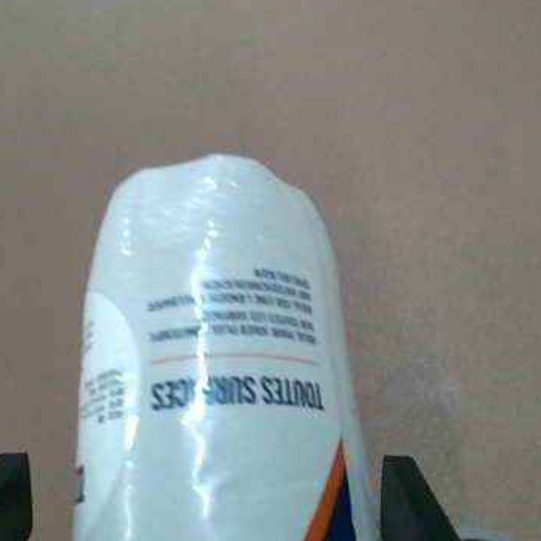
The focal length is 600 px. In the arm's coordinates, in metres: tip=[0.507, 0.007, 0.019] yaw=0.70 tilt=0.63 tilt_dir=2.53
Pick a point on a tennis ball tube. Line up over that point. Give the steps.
Tennis ball tube: at (216, 410)
Going straight down, the gripper lands at: (206, 489)
Gap right in the image ~ 0.013 m
Gap up in the image ~ 0.008 m
Image right, in the arm's axes = (cos(yaw), sin(yaw)) = (cos(0.70), sin(0.70)) = (0.765, 0.644)
Image up, in the arm's axes = (-sin(yaw), cos(yaw)) = (-0.644, 0.765)
Move = gap right * image right + gap up * image up = 0.013 * (0.765, 0.644) + 0.008 * (-0.644, 0.765) = (0.005, 0.014) m
New position = tip + move = (0.507, 0.007) + (0.005, 0.014) = (0.512, 0.021) m
Distance to move = sqrt(0.005**2 + 0.014**2) = 0.015 m
Already lined up (within 0.02 m)? 0.015 < 0.02, so yes
